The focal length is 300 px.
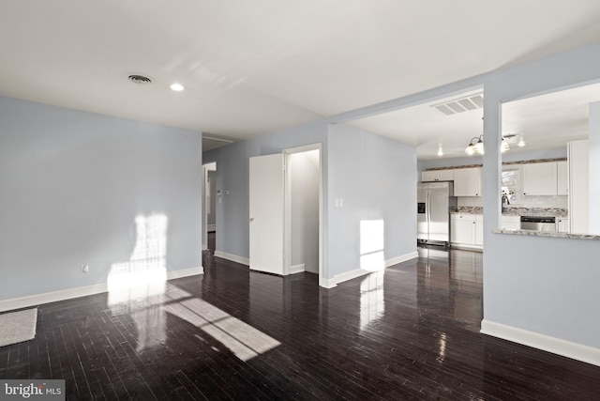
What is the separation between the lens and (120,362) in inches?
91.0

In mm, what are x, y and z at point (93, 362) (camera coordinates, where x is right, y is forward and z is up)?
(-1621, 2332, -1264)

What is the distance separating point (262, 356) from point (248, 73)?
2.50 meters

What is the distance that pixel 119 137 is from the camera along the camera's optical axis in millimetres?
4281

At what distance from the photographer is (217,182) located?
6617 mm

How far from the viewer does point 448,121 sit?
4453 millimetres

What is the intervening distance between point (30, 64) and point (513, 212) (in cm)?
886

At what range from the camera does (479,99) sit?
3.40m

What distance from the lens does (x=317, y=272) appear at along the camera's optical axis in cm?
524

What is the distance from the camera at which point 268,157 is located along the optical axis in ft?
16.9

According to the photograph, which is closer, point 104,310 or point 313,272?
point 104,310

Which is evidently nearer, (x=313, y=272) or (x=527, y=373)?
(x=527, y=373)

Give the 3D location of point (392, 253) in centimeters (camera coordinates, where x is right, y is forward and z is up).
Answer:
(179, 577, -102)

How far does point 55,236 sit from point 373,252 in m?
4.65

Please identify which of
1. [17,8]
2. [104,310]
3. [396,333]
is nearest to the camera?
[17,8]

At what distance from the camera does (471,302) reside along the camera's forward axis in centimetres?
362

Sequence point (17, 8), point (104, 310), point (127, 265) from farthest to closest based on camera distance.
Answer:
point (127, 265) → point (104, 310) → point (17, 8)

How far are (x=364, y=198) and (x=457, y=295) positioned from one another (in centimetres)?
199

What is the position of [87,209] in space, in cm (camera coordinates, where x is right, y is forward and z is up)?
(-285, 400, -13)

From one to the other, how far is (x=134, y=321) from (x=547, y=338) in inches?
151

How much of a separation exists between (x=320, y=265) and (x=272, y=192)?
1510 mm

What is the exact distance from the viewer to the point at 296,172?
5.31m

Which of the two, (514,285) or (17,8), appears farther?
(514,285)
